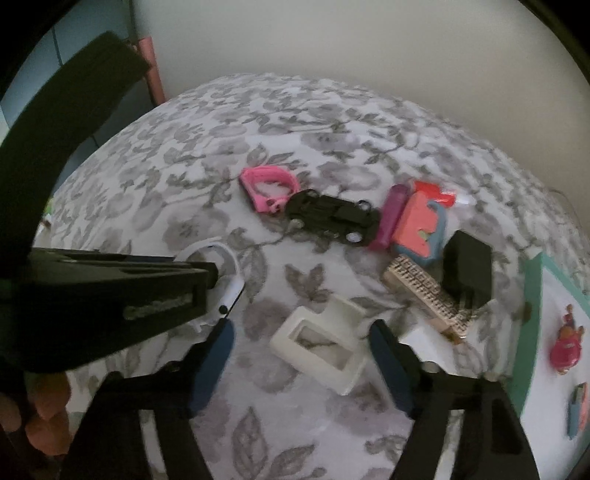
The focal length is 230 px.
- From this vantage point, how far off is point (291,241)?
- about 7.3 inches
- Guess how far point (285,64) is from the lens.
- about 18.9 inches
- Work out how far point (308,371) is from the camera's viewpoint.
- about 4.4 inches
